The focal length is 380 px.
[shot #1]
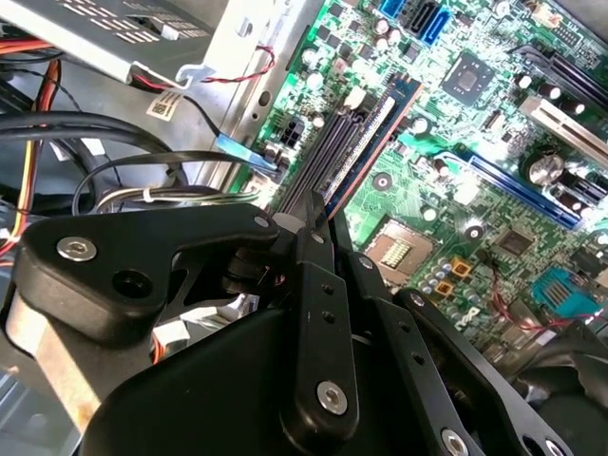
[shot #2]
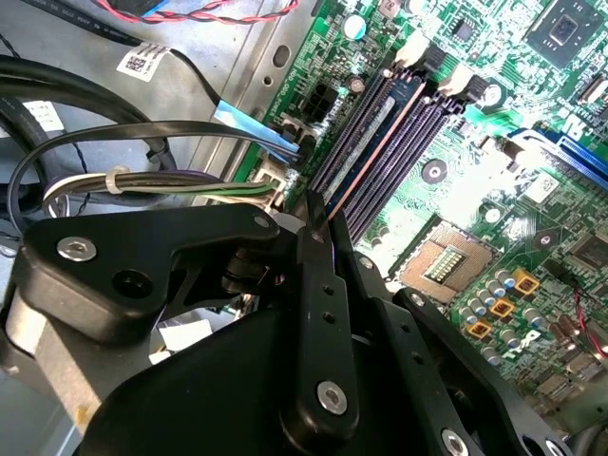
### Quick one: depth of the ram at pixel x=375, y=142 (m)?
~0.161 meters

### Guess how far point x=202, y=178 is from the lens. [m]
~0.125 meters

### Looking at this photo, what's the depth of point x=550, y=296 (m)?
~0.215 meters

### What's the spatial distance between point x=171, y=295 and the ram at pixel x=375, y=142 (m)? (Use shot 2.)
~0.108 meters

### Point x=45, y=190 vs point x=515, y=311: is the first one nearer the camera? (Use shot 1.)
yes

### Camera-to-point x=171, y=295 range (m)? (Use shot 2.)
~0.091 meters

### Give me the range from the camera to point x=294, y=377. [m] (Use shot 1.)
~0.063 meters

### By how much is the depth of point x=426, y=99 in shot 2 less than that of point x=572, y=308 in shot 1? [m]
0.089 meters

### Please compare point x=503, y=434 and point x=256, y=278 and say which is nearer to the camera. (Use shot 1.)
point x=503, y=434

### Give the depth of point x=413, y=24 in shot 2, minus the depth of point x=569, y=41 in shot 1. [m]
-0.052 meters

